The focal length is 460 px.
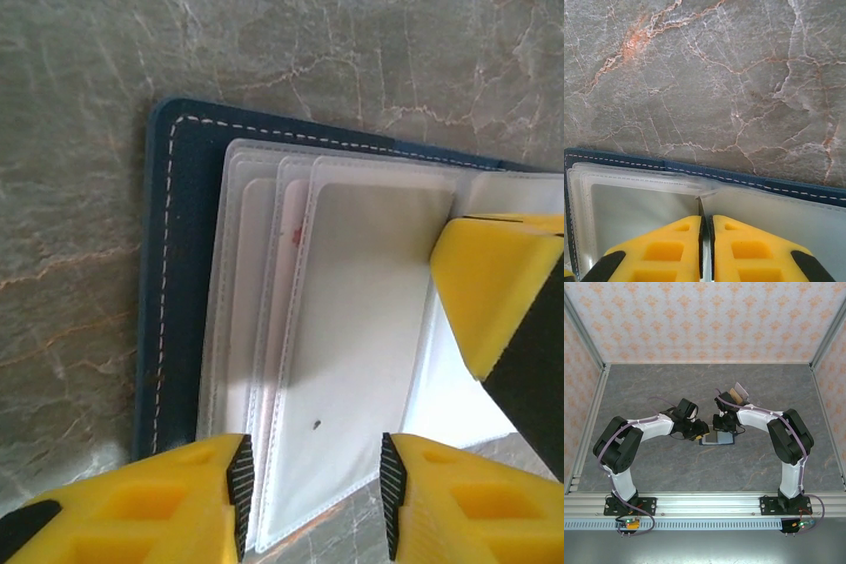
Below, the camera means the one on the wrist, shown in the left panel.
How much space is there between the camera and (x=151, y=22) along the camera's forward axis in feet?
0.245

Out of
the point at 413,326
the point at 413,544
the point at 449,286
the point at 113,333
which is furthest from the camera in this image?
the point at 413,326

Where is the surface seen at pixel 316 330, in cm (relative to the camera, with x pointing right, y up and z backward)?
(0.8, -1.1, -10.8)

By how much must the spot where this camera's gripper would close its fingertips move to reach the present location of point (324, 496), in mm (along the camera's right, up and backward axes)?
(6, -28, -41)

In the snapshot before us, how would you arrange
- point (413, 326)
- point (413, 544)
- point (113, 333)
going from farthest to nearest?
point (413, 326) → point (113, 333) → point (413, 544)

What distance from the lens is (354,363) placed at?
12.0cm

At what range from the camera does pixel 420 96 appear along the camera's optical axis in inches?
4.39

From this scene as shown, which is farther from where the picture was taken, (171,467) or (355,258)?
(355,258)

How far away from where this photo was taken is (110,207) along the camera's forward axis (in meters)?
0.081

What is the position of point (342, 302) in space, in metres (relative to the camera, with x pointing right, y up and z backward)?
(0.015, -0.005, -0.110)

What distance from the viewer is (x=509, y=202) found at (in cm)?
14.2

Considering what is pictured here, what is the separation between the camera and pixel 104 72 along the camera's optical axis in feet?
0.241

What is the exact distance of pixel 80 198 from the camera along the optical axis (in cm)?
7.8

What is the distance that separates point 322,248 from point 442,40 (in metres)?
0.060

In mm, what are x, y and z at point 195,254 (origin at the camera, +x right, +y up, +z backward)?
(-16, 5, -89)

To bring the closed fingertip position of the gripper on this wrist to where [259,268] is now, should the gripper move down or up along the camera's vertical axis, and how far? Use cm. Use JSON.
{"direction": "up", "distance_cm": 3.8}

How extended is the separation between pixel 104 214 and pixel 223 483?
4.9 centimetres

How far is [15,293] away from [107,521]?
0.130 feet

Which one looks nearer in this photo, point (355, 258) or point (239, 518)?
point (239, 518)

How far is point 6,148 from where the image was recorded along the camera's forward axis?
7.0 centimetres

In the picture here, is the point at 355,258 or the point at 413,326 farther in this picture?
the point at 413,326

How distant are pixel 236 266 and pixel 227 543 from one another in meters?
0.048

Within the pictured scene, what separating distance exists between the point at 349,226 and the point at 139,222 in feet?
0.150

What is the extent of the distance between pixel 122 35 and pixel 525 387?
3.74 inches

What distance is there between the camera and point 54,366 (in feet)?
0.279

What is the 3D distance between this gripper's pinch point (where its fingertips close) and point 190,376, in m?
0.030

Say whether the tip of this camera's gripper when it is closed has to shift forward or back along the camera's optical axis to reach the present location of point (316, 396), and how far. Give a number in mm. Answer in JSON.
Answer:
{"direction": "forward", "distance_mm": 22}
